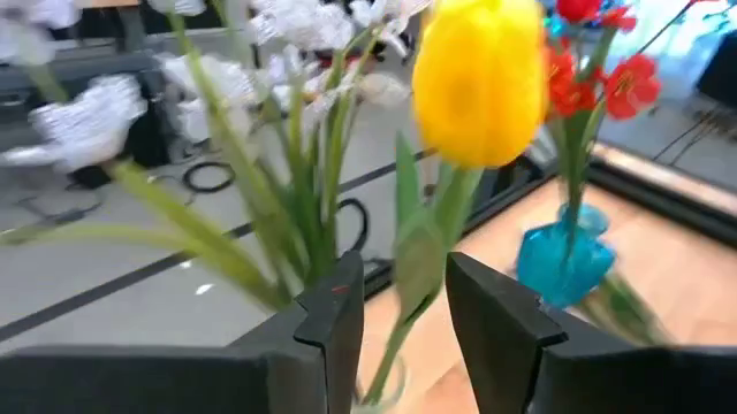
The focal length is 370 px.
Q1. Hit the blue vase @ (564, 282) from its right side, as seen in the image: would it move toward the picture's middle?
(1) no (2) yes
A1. (2) yes

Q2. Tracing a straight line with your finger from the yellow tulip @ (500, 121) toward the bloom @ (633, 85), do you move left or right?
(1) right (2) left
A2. (1) right

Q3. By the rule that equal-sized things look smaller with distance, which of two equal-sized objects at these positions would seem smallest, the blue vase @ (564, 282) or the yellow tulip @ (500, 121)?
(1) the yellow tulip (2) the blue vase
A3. (2) the blue vase

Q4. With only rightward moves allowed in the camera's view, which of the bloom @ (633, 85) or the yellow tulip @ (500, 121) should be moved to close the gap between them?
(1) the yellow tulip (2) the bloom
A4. (1) the yellow tulip

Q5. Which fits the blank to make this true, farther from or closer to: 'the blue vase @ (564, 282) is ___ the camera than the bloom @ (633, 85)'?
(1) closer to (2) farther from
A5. (2) farther from

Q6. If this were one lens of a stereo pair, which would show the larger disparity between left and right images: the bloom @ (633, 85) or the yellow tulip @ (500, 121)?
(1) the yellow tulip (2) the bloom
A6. (1) the yellow tulip

